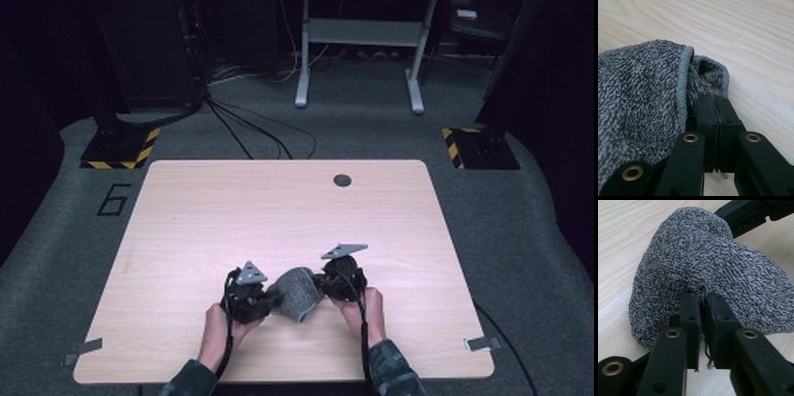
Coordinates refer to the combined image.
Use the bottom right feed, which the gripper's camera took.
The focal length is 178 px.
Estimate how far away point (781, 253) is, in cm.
21.2
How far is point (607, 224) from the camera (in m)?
0.184
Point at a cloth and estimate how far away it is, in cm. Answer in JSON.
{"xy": [708, 274], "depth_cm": 9.2}
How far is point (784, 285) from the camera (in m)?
0.095
